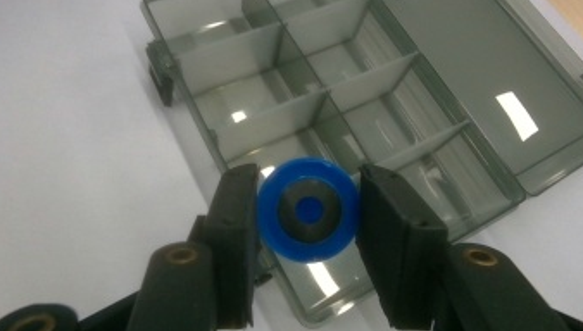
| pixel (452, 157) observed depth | 236 millimeters |
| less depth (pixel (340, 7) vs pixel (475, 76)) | pixel (340, 7) |
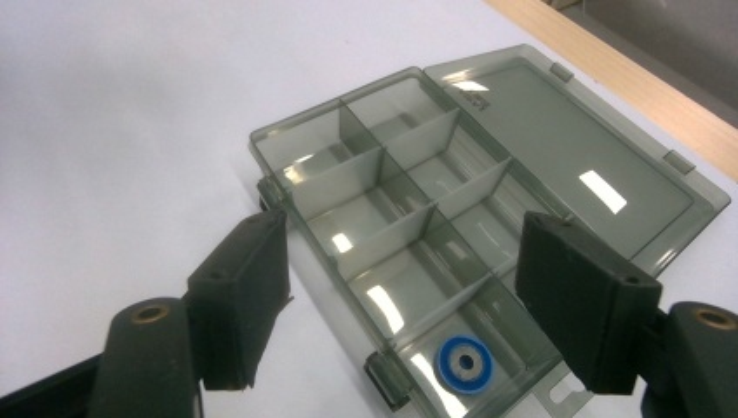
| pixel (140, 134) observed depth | 270 millimeters |
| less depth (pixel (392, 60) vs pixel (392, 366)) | pixel (392, 366) |
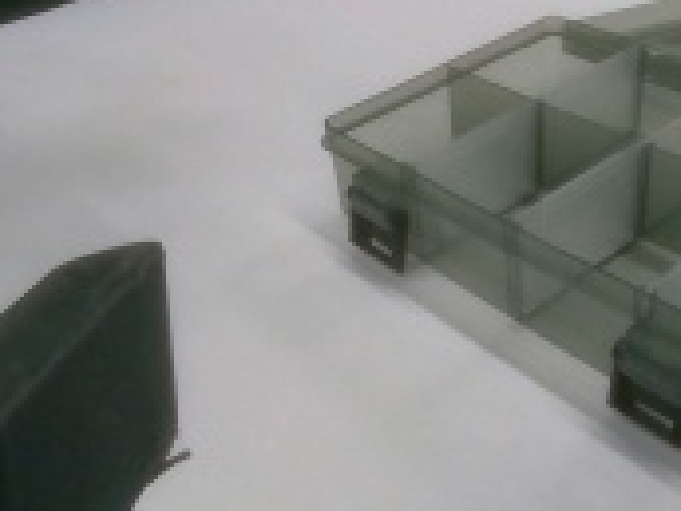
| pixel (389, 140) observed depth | 336 millimeters |
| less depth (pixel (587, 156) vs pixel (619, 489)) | pixel (619, 489) |
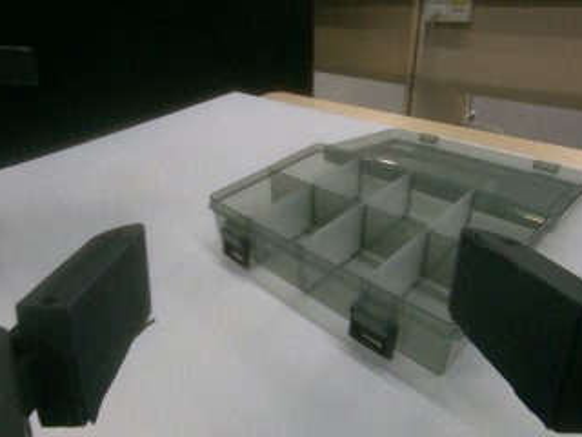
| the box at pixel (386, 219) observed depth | 268 millimeters |
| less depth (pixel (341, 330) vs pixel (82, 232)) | pixel (341, 330) |
